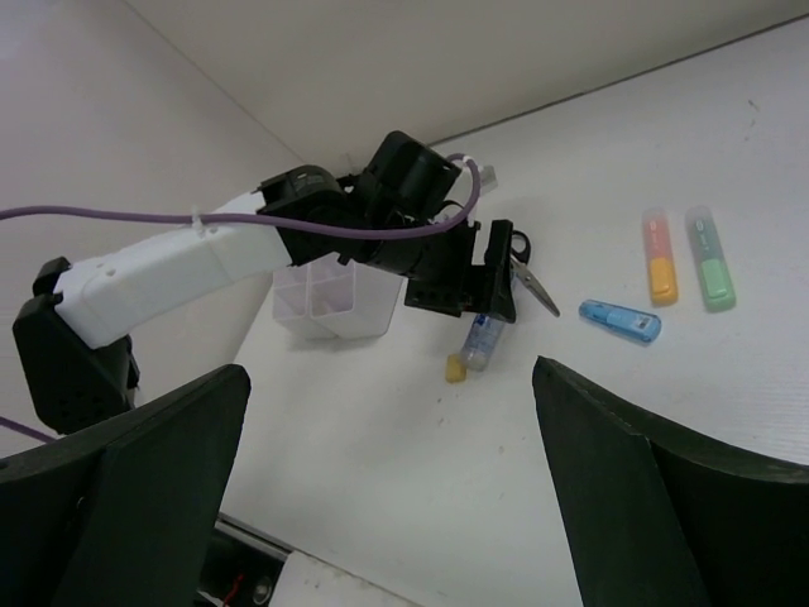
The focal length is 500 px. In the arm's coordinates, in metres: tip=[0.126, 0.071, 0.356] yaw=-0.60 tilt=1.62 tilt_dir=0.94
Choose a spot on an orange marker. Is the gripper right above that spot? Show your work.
Orange marker: pixel (664, 294)
Where the gripper would land: (694, 598)
Error right in the picture ~ 0.069 m, after correcting for the viewing angle (in raw pixels, the point is left of the landing spot)
Error up in the picture ~ 0.244 m
Picture right, in the arm's axes = (cos(yaw), sin(yaw)) = (cos(-0.60), sin(-0.60)) = (0.825, -0.565)
Picture up, in the arm's axes = (-sin(yaw), cos(yaw)) = (0.565, 0.825)
Move = error right * picture right + error up * picture up = 0.069 * (0.825, -0.565) + 0.244 * (0.565, 0.825) = (0.195, 0.162) m
New position = tip + move = (0.126, 0.071) + (0.195, 0.162) = (0.321, 0.233) m
Distance to move = sqrt(0.195**2 + 0.162**2) = 0.254 m
Lined up (within 0.02 m)? 0.254 >= 0.02, so no
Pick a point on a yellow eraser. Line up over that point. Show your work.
Yellow eraser: pixel (456, 369)
Where the gripper would land: (694, 598)
Error right in the picture ~ -0.167 m
Error up in the picture ~ 0.262 m
Picture right, in the arm's axes = (cos(yaw), sin(yaw)) = (cos(-0.60), sin(-0.60)) = (0.825, -0.565)
Picture up, in the arm's axes = (-sin(yaw), cos(yaw)) = (0.565, 0.825)
Move = error right * picture right + error up * picture up = -0.167 * (0.825, -0.565) + 0.262 * (0.565, 0.825) = (0.010, 0.311) m
New position = tip + move = (0.126, 0.071) + (0.010, 0.311) = (0.136, 0.382) m
Distance to move = sqrt(0.010**2 + 0.311**2) = 0.311 m
Lined up before moving (within 0.02 m)? 0.311 >= 0.02, so no
